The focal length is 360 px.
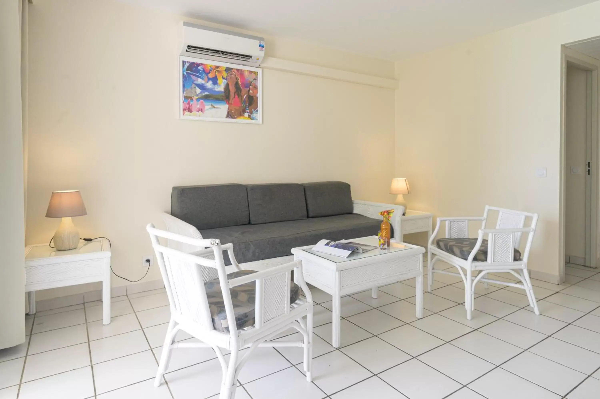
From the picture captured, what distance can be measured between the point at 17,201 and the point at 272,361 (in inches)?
70.5

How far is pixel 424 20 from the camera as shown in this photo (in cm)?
354

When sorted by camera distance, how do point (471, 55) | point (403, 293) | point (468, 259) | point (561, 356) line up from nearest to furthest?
point (561, 356) < point (468, 259) < point (403, 293) < point (471, 55)

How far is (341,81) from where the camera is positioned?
4484mm

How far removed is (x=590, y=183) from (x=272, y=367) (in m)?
3.87

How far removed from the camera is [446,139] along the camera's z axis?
4387mm

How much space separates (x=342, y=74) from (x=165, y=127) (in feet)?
7.30

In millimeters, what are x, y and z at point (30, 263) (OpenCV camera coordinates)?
(-1782, 425, 2406)

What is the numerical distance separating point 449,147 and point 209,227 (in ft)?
9.69

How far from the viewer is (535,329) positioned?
249 cm

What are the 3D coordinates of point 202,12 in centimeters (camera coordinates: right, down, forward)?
(-89, -170, 332)

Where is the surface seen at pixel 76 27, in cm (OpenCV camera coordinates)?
(-181, -139, 295)

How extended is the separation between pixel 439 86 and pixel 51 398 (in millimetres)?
4594

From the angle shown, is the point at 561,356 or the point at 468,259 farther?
the point at 468,259

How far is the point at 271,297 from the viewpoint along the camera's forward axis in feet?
5.49

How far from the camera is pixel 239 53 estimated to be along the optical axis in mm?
3533

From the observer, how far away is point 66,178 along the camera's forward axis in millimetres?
2965

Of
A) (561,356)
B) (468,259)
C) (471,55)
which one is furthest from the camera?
(471,55)

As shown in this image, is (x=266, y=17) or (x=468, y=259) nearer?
(x=468, y=259)

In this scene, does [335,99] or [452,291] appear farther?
[335,99]

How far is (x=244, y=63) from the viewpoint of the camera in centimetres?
367

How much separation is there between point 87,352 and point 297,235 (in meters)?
1.70

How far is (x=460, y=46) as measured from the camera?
165 inches
